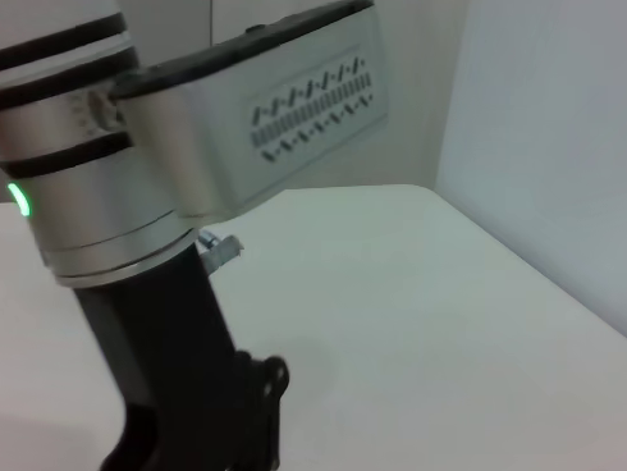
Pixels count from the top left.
<question>depth of the table at pixel 424,305
Options: 22.1 cm | 13.4 cm | 36.2 cm | 59.5 cm</question>
<answer>59.5 cm</answer>
<question>Distance of the spot at 595,132 from camera < 140 cm?
Options: No | Yes</question>
<answer>Yes</answer>
<question>Depth estimate for the spot at 314,411, please.
Options: 88.0 cm | 46.2 cm</question>
<answer>46.2 cm</answer>
<question>Can you tell how far the spot at 397,164 is from the camera?
Options: 170.9 cm | 374.6 cm | 253.0 cm | 115.4 cm</question>
<answer>115.4 cm</answer>
<question>From the camera, how far is the spot at 49,309?
Options: 13.2 cm | 26.7 cm | 53.9 cm | 6.5 cm</question>
<answer>53.9 cm</answer>
